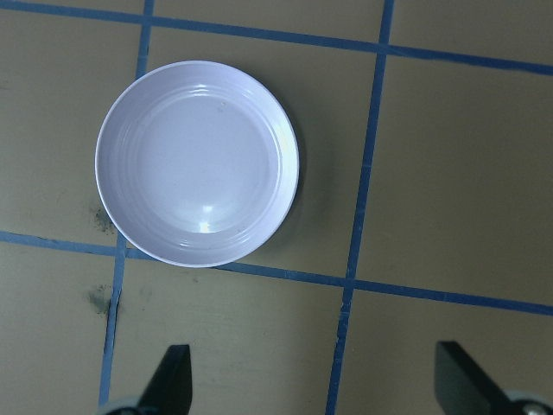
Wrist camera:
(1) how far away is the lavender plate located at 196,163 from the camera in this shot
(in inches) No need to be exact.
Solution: 16 inches
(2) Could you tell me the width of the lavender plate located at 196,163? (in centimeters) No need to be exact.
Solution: 20 centimeters
